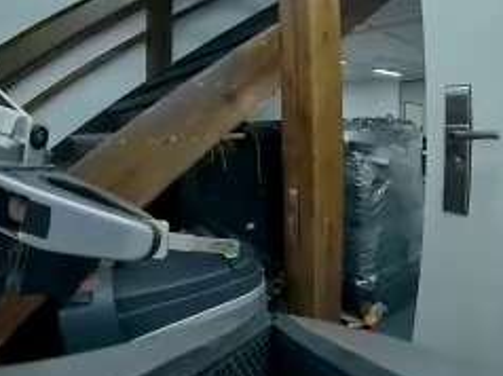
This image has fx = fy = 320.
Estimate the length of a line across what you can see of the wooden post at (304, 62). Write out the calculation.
Real size ≈ 19.2 cm
Edge pixels: (282, 63), (339, 61)
Size in pixels = √((339 - 282)² + (63 - 61)²) = 57 px
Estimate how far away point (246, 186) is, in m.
1.56
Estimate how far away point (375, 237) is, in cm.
153.7
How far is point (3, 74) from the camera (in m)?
0.52
